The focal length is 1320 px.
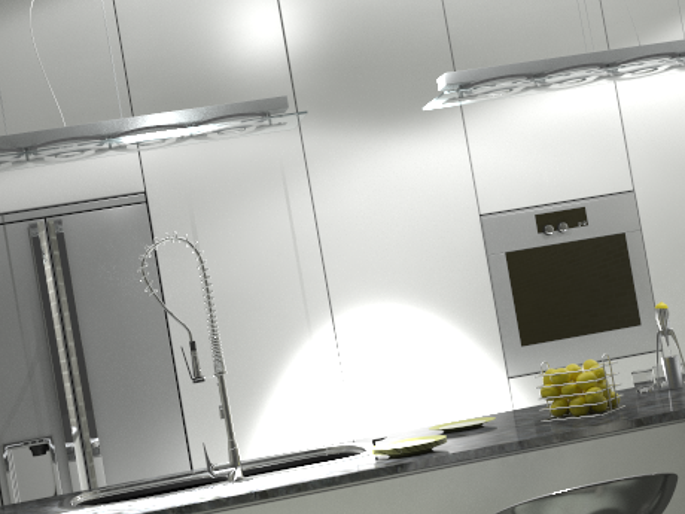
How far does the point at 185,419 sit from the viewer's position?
5.33 metres

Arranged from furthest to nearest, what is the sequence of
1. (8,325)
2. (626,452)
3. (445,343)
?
(445,343) > (8,325) > (626,452)

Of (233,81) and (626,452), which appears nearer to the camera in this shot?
(626,452)

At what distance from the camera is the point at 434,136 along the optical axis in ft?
18.4

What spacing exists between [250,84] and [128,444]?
156cm

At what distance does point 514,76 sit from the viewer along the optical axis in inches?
169

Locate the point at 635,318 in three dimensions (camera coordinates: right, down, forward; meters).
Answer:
(1.26, 0.26, 5.70)

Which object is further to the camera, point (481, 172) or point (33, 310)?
point (481, 172)

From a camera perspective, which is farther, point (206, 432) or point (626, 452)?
point (206, 432)

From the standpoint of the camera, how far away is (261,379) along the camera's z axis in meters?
5.40

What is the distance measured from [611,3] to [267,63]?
1.54 meters

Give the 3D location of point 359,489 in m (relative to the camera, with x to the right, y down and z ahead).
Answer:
(0.05, 0.62, 3.52)

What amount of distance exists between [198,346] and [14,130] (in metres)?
1.14

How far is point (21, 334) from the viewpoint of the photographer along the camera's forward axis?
5201 mm

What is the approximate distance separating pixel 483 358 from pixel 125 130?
209 centimetres

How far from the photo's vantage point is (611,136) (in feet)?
18.8

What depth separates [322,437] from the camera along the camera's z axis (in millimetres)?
5422

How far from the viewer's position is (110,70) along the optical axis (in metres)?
5.38

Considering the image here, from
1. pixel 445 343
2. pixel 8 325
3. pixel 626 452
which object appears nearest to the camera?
pixel 626 452

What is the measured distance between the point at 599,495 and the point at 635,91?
316 centimetres

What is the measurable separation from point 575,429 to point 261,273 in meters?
2.08

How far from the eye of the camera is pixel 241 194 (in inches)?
214

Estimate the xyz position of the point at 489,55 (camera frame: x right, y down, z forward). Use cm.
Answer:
(63, -86, 567)
